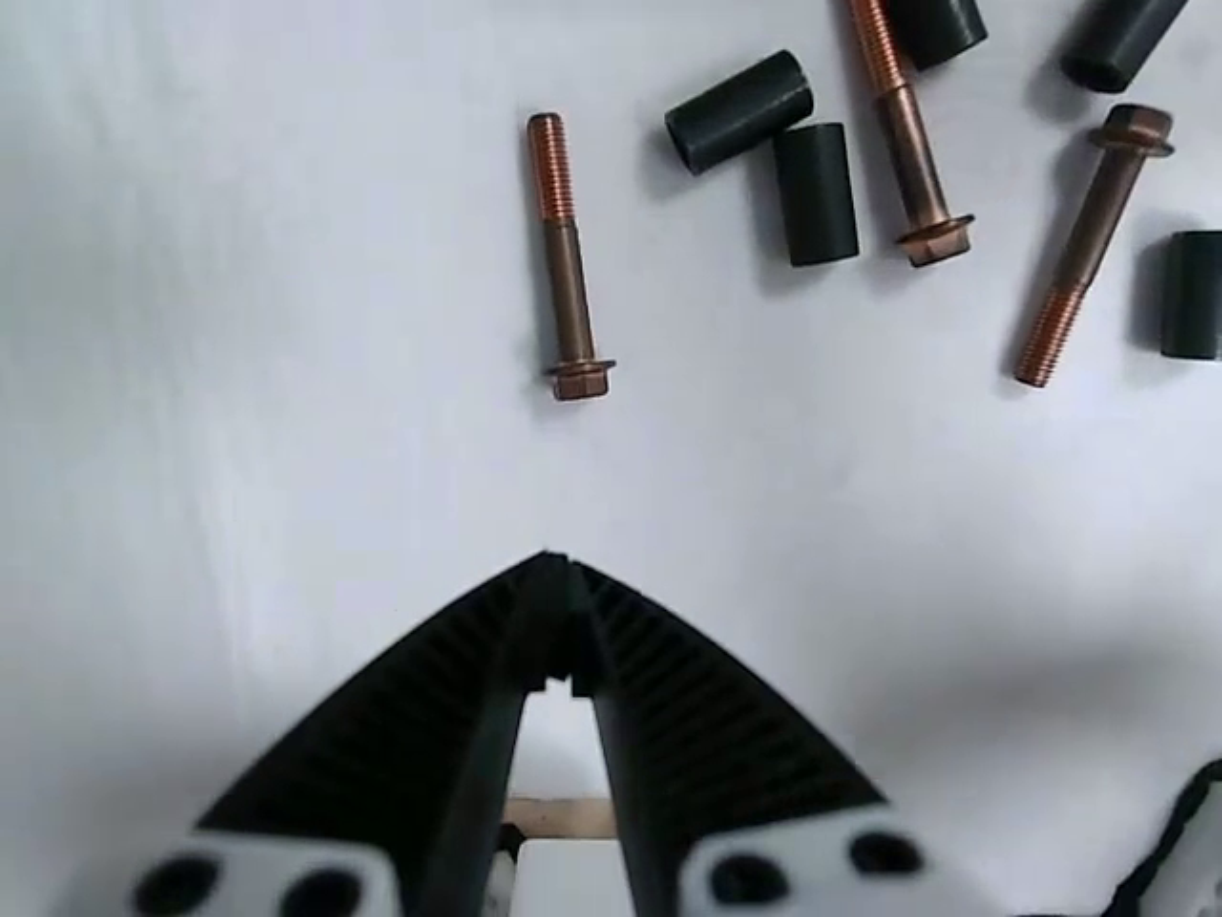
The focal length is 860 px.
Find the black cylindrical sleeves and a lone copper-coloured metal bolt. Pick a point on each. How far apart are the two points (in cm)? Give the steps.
Black cylindrical sleeves: pixel (818, 190), depth ~ 22.0 cm
Lone copper-coloured metal bolt: pixel (568, 247), depth ~ 22.9 cm
Offset across the image ~ 6.5 cm
Depth offset = 22.9 - 22.0 = 0.9 cm
Total distance = sqrt(offset across the image**2 + depth offset**2) = sqrt(6.5**2 + 0.9**2) = 6.6 cm
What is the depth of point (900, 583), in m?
0.250
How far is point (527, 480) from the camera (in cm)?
24.4
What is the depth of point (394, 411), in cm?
24.0
